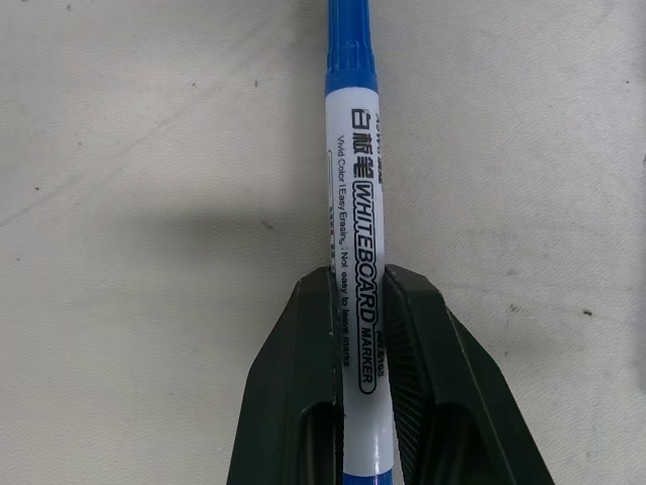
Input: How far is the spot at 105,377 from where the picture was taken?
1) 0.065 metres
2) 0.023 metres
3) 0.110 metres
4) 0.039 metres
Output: 3
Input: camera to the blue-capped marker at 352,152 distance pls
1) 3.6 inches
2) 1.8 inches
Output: 1
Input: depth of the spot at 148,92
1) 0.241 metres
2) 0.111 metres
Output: 2
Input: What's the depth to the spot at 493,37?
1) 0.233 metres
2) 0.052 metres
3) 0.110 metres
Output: 3
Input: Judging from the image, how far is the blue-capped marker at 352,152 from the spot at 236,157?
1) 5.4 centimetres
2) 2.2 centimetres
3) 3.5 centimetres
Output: 3
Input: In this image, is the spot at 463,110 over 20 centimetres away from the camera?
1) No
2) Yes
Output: 1
